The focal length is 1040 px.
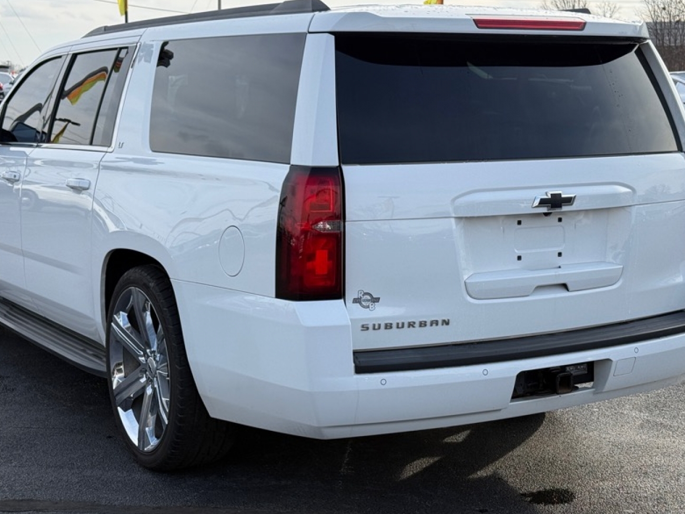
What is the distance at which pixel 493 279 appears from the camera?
3754 millimetres

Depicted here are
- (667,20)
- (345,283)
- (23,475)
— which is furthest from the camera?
(667,20)

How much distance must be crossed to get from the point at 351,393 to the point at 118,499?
1.21 meters

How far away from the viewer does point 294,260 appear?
3.55 metres

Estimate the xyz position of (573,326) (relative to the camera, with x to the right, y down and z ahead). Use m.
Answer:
(0.88, 0.26, 3.96)

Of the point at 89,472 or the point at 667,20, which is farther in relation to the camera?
the point at 667,20

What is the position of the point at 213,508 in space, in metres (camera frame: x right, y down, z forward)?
(-0.51, 0.98, 4.06)

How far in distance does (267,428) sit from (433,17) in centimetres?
163

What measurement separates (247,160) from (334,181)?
464 mm

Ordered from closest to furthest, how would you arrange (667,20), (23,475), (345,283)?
(345,283), (23,475), (667,20)

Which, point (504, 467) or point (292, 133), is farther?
point (504, 467)

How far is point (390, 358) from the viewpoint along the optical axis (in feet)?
11.8

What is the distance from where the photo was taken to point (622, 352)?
3972 mm

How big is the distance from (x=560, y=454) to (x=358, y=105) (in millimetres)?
1984

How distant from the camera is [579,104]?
13.3ft

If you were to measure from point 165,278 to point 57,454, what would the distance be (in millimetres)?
1031

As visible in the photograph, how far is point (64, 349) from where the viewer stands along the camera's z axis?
518 centimetres

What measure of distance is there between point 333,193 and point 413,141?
0.38 metres

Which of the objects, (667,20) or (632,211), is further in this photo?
(667,20)

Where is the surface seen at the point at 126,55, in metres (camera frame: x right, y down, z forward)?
(-1.01, -0.95, 4.82)

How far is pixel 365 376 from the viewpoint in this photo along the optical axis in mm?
3557

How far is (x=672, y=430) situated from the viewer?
5.01 meters

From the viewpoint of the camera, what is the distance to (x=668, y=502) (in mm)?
4140
